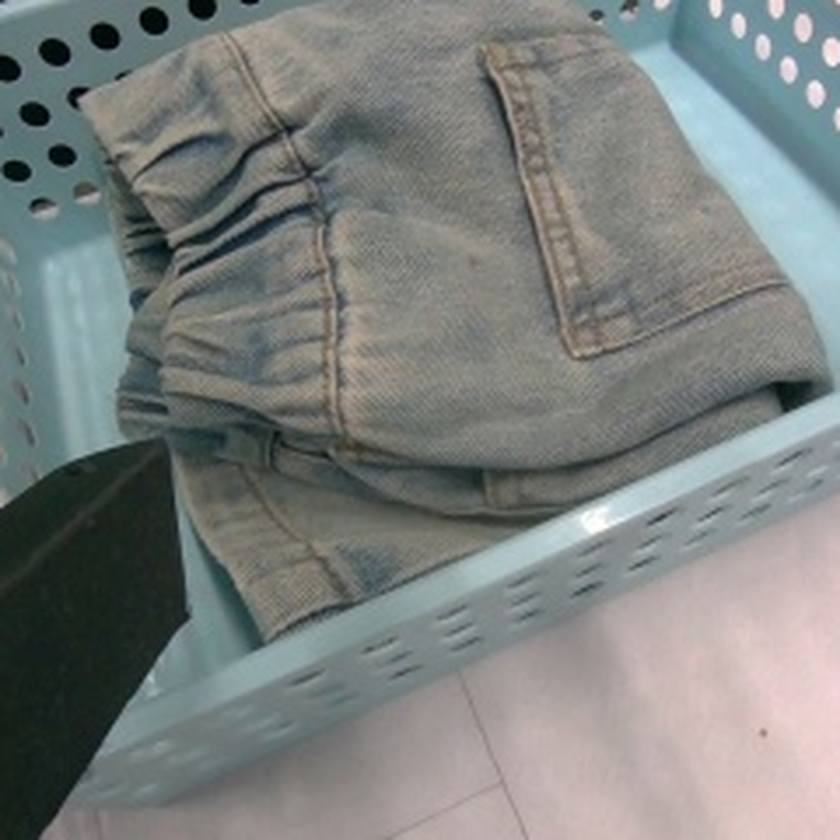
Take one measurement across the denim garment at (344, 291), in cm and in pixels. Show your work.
Actual size ~ 17.0 cm
Endpoints: (119, 392), (685, 141)
Size in pixels = sqrt((685 - 119)**2 + (392 - 141)**2) = 619 px
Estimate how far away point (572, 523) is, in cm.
12.0
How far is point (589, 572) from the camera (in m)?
0.163
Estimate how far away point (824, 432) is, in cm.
12.8
